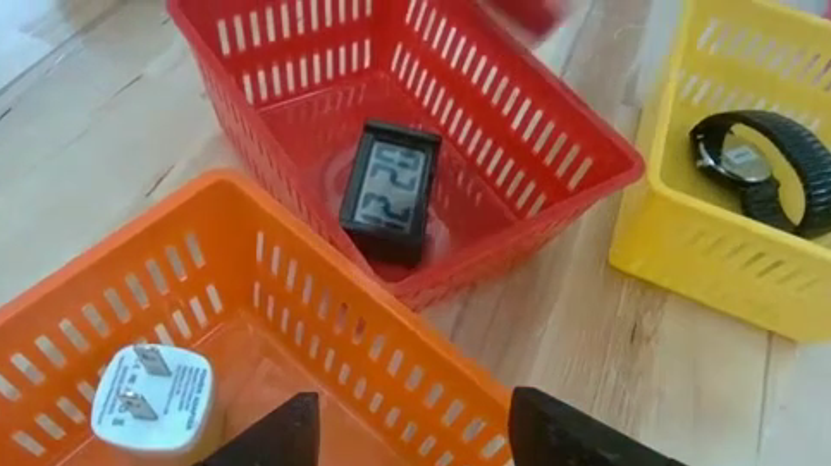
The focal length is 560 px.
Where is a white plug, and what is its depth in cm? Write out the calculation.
Position in the image: (152, 404)
Edge pixels: (92, 410), (215, 410)
Apparent span = 215 - 92 = 123 px
True span ≈ 3.3 cm
Distance from the camera = focal length × true span / apparent span = 560 × 3.3 / 123 = 15.0 cm
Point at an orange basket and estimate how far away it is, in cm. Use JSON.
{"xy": [6, 386], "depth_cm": 14.6}
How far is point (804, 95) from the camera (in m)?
0.265
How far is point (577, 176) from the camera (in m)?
0.211
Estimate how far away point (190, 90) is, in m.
0.267
